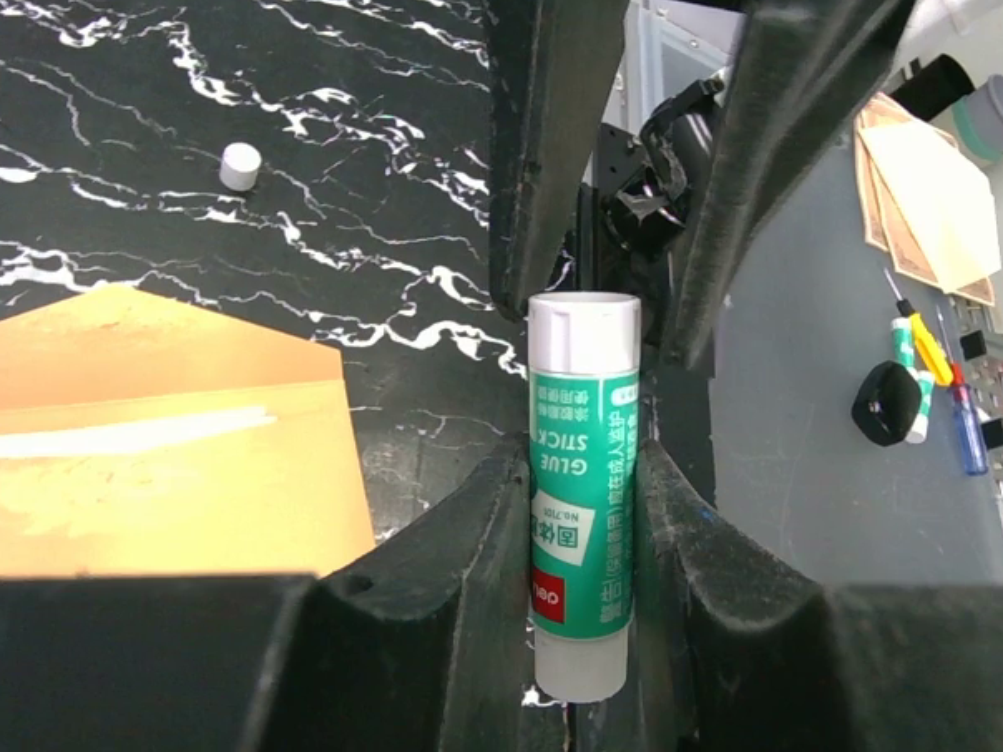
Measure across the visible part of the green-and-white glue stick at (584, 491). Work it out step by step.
Physical size ≈ 7.3 cm
Edges: (584, 292), (584, 701)
Size in pixels = 701 - 292 = 409 px
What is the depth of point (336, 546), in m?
0.383
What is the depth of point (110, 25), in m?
0.428
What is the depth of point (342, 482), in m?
0.398
